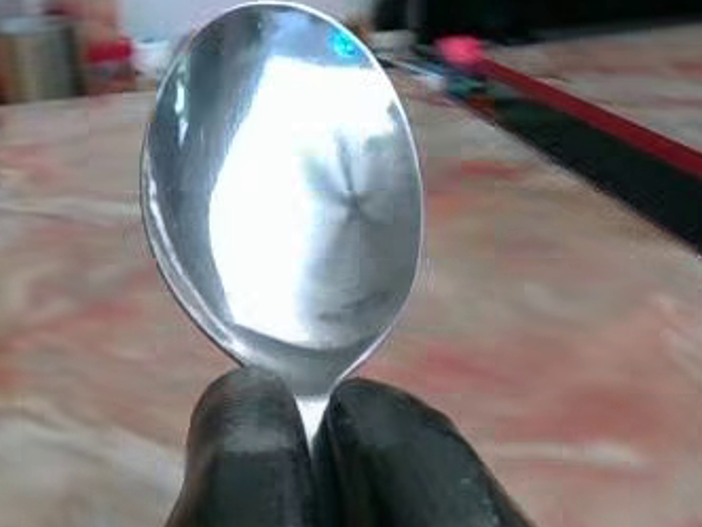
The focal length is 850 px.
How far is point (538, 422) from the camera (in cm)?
31.9
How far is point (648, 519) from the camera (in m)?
0.270
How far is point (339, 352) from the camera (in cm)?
11.4
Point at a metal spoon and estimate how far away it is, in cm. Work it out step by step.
Position in the image: (286, 193)
Edges: (163, 76), (404, 300)
Size in the image = √((404 - 163)² + (300 - 76)²) = 329 px
Physical size ≈ 4.6 cm
Distance = focal length × physical size / size in the image = 850 × 4.6 / 329 = 11.9 cm
